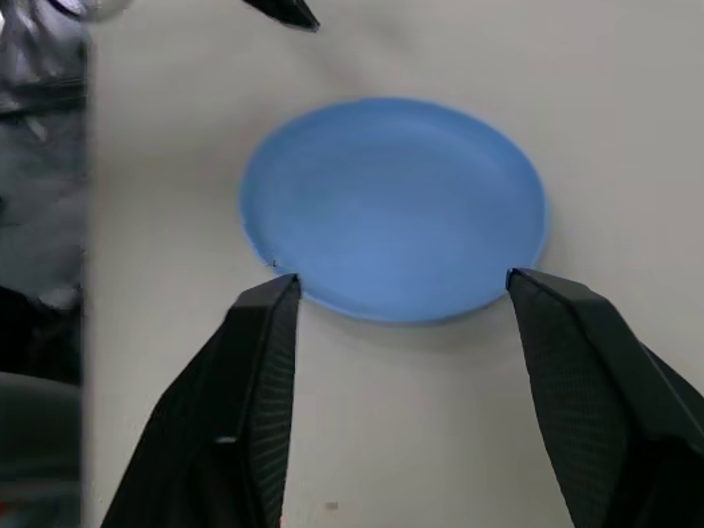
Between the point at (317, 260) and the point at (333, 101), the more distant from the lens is the point at (333, 101).
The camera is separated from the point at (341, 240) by 32 centimeters.
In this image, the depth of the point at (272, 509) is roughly 7 centimeters.
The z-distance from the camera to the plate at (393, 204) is 33 centimeters.
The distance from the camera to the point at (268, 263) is 30 centimeters.
